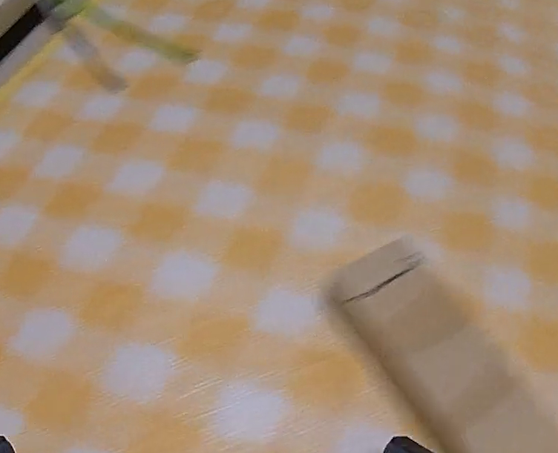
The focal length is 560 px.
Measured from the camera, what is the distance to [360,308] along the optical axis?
0.18 m

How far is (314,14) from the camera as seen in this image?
0.31 metres

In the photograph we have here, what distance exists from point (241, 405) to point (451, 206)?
0.12 meters

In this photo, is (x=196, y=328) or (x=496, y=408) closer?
(x=496, y=408)

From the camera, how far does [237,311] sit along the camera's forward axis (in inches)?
7.50

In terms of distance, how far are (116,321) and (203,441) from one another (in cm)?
5.4

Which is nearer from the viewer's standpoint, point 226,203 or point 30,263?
point 30,263

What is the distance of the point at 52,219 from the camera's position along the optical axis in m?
0.21

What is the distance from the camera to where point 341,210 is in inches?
8.74

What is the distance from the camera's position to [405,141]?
0.25 metres

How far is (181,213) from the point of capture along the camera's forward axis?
0.22 meters

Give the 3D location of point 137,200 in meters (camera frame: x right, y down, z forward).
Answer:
(-0.057, -0.011, 0.220)

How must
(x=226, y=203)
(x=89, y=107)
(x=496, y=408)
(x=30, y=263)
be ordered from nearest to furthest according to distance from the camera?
1. (x=496, y=408)
2. (x=30, y=263)
3. (x=226, y=203)
4. (x=89, y=107)

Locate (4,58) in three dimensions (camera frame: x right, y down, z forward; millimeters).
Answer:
(-162, -108, 298)

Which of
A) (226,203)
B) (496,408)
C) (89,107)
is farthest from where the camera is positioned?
(89,107)

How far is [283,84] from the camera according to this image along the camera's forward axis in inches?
10.63

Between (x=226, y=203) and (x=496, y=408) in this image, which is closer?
(x=496, y=408)

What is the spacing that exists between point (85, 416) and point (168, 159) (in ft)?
0.38

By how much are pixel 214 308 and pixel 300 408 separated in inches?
1.84

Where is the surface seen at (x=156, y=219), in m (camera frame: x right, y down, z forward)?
(-0.048, -0.003, 0.214)

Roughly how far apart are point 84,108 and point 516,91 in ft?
0.75

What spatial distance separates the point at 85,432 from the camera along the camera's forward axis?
0.520 ft

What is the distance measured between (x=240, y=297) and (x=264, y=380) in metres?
0.03
